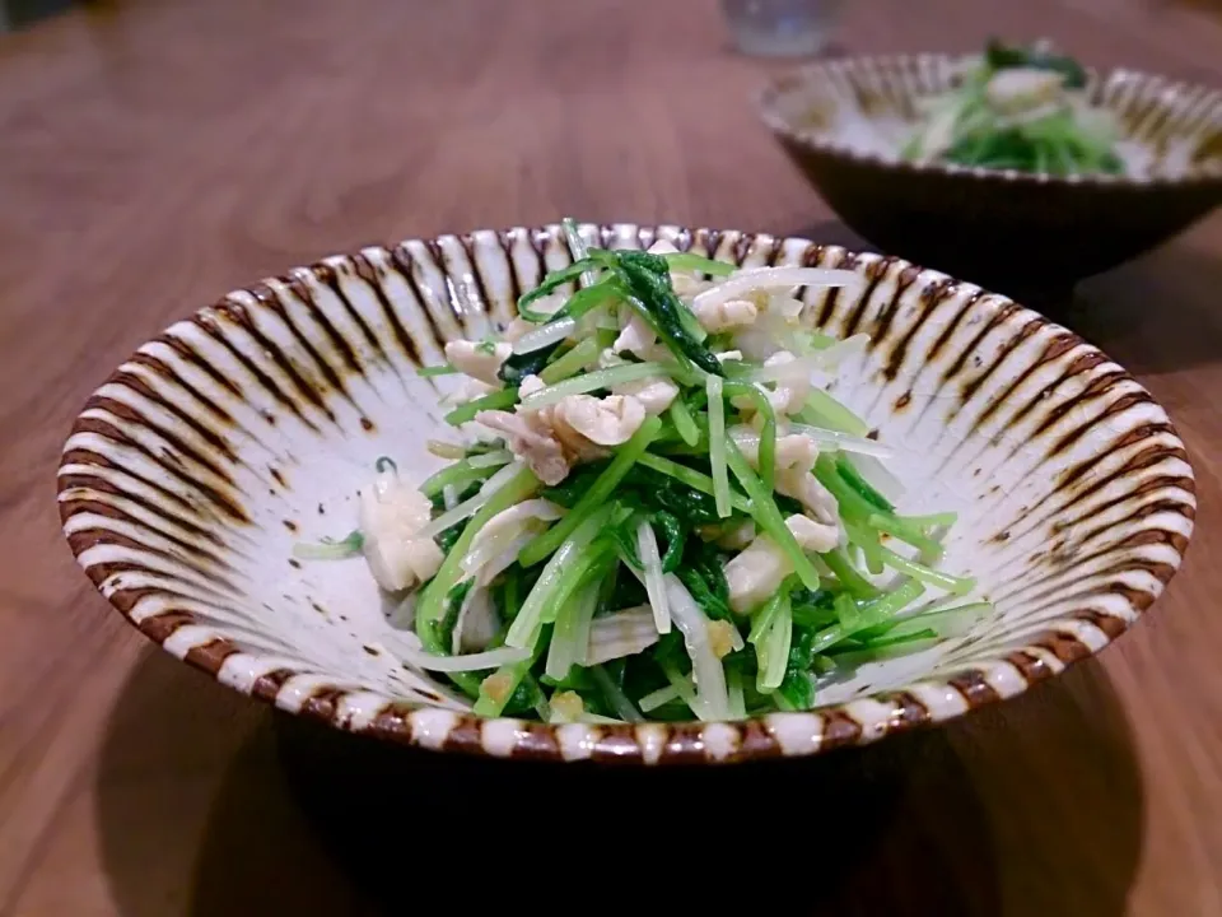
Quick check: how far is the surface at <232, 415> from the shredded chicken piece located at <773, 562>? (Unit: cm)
Straight line: 8.9 cm.
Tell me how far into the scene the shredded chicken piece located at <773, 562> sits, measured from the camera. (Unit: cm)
Around 24.1 cm.
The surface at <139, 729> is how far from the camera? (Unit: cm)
25.3 cm, roughly.
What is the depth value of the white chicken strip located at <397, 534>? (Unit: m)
I'd say 0.264 m.
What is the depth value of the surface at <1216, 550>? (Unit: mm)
Looks like 298 mm.
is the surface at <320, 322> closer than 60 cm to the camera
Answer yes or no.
Yes.
